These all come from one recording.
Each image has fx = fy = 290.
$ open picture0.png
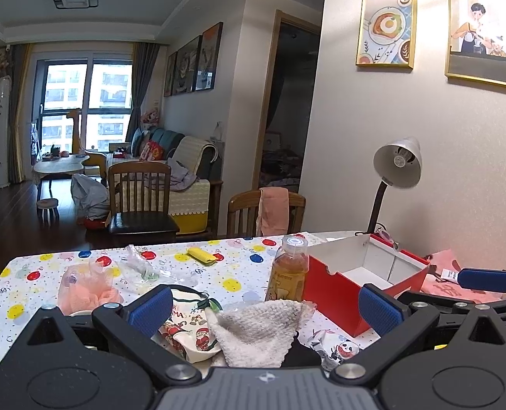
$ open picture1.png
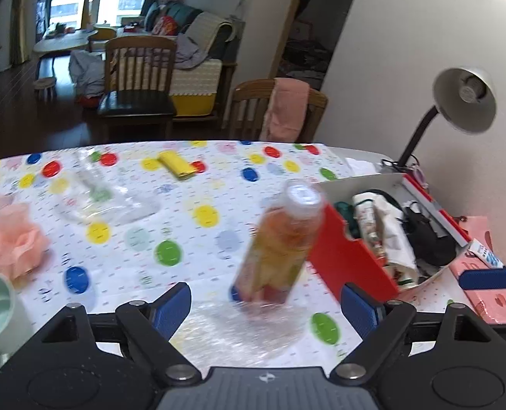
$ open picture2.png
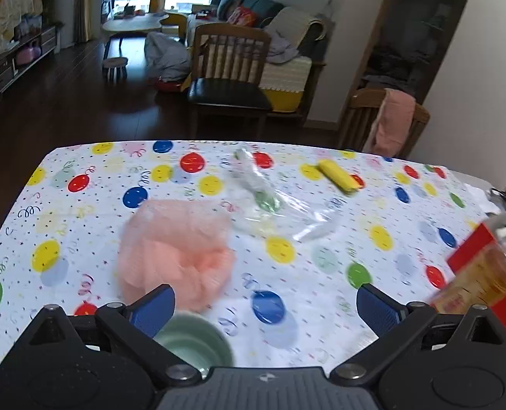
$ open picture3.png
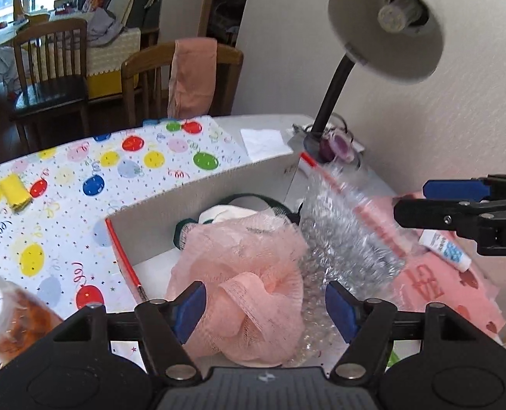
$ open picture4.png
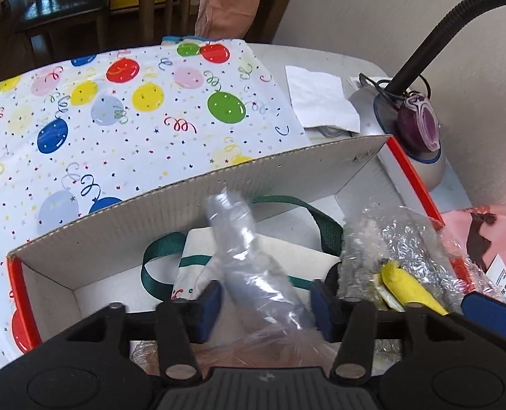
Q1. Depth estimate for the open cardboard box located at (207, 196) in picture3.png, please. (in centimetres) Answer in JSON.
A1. {"estimate_cm": 34.4}

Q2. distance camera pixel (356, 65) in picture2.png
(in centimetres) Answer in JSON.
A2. {"estimate_cm": 188.6}

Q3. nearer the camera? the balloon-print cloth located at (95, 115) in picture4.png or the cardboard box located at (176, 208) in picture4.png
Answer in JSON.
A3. {"estimate": "cardboard box"}

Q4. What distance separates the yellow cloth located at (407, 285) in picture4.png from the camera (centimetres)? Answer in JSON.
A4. {"estimate_cm": 14.6}

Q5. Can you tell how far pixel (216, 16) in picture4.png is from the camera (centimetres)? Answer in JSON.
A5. {"estimate_cm": 67.9}

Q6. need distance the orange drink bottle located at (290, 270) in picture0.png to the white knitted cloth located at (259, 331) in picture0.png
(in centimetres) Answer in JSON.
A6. {"estimate_cm": 11.0}

